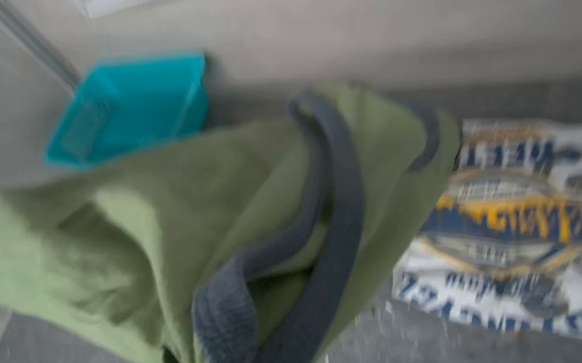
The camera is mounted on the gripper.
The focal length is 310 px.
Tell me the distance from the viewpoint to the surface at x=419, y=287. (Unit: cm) Roughly 39.9 centimetres
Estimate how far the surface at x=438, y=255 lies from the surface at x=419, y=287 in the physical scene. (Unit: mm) Roughly 43 millimetres
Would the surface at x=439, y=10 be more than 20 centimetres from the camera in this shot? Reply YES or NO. YES
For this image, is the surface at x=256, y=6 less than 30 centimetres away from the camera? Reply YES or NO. NO
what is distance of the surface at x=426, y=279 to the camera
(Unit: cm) Roughly 40.0 centimetres
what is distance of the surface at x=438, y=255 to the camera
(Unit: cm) Roughly 40.9 centimetres
